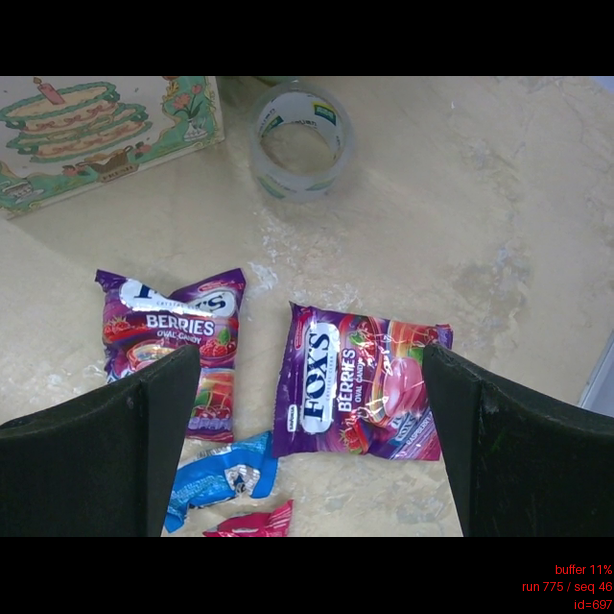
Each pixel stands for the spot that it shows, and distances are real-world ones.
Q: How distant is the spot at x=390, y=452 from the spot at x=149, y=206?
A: About 315mm
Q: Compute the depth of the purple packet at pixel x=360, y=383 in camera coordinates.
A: About 320mm
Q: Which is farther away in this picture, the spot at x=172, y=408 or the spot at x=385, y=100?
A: The spot at x=385, y=100
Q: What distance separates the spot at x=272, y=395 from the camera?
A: About 350mm
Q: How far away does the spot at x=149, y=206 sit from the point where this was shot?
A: About 350mm
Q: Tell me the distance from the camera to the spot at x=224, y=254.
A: About 356mm
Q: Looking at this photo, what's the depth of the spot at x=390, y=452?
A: About 331mm
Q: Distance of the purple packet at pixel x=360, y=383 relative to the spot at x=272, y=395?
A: About 85mm
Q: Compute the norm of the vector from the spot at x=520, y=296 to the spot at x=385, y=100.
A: About 253mm
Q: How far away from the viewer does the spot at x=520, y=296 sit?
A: About 398mm
